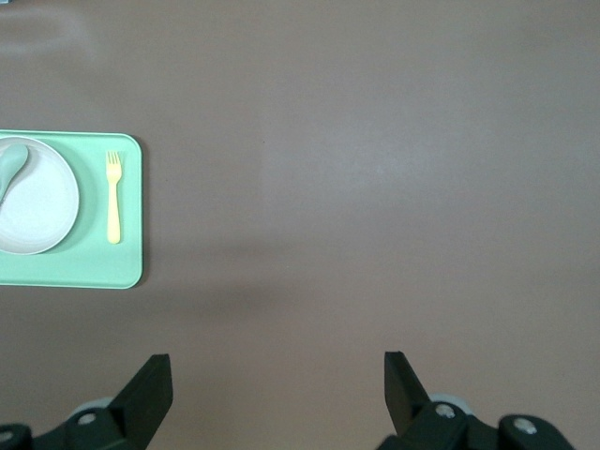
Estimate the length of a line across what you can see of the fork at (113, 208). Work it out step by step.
True size ≈ 15.7 cm
Edge pixels: (113, 151), (113, 243)
Apparent size = 243 - 151 = 92 px
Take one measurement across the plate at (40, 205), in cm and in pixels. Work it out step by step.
True size ≈ 18.7 cm
Edge pixels: (39, 142), (39, 252)
Apparent size = 252 - 142 = 110 px
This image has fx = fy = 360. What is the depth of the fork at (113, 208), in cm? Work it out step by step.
Distance from the camera = focal length * true size / apparent size = 360 * 15.7 / 92 = 61.4 cm
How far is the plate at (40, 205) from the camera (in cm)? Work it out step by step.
Distance from the camera = focal length * true size / apparent size = 360 * 18.7 / 110 = 61.2 cm
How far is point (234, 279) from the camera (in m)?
0.634
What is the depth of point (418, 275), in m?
0.630
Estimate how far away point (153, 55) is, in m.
0.603
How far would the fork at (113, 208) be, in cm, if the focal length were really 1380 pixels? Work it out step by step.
Distance from the camera = focal length * true size / apparent size = 1380 * 15.7 / 92 = 235.5 cm
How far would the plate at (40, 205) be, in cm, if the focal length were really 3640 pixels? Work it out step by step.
Distance from the camera = focal length * true size / apparent size = 3640 * 18.7 / 110 = 618.8 cm
